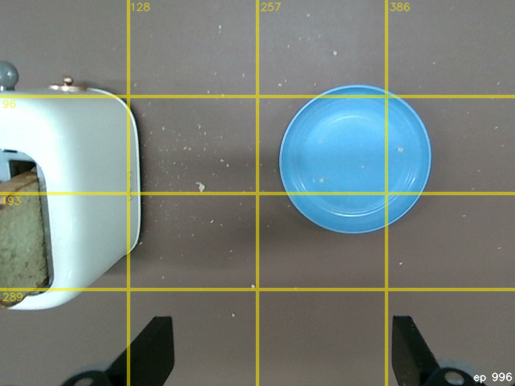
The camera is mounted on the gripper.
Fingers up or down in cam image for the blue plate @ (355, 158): Up.
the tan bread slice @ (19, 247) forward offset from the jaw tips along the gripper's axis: 17 centimeters.
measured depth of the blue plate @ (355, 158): 50 centimeters.
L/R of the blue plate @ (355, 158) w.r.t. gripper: Right.
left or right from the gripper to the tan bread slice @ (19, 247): Left.
